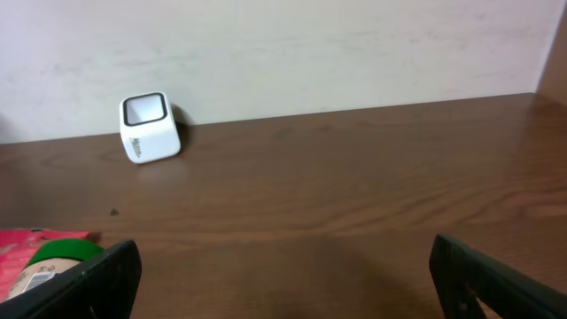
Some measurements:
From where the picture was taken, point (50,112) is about 23.2 inches away.
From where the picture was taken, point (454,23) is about 20.4 inches away.
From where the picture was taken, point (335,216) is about 13.2 inches away.
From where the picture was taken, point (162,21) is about 20.0 inches away.
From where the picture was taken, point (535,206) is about 12.5 inches away.
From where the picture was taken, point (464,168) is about 15.3 inches away.
